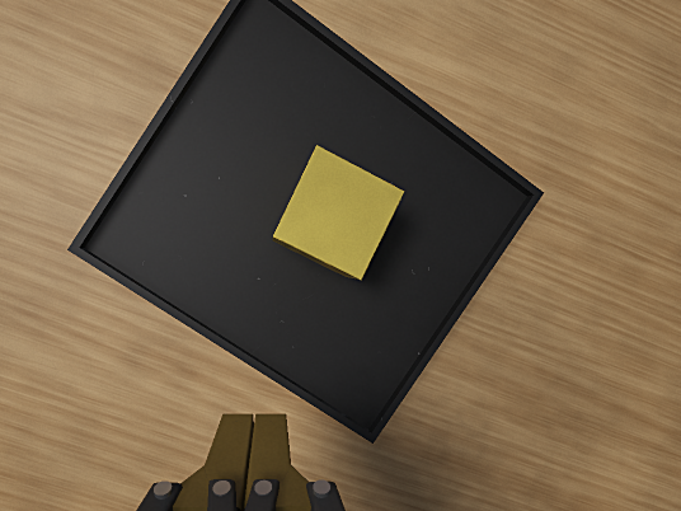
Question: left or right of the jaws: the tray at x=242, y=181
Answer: left

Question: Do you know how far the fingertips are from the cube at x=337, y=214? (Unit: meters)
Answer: 0.113

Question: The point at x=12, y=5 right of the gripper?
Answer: No.

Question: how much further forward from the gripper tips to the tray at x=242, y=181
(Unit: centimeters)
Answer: 14.8

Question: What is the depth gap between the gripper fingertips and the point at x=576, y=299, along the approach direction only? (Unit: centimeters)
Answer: 13.6

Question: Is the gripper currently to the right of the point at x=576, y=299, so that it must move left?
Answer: No.

